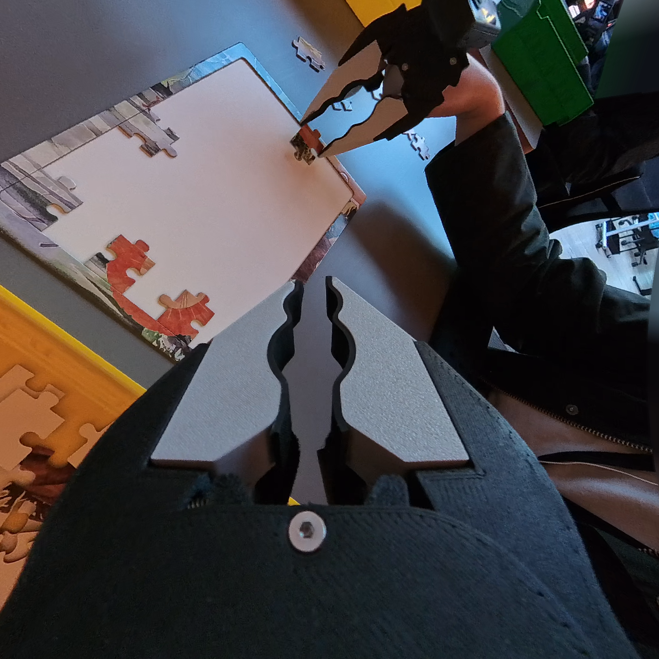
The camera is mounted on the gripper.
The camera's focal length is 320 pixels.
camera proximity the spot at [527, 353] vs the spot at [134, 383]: the spot at [134, 383]
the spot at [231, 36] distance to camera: 31.2 cm
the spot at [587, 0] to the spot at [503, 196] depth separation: 90.7 cm
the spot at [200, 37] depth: 29.0 cm
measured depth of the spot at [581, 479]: 36.8 cm
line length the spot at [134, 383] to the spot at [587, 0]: 219.2 cm
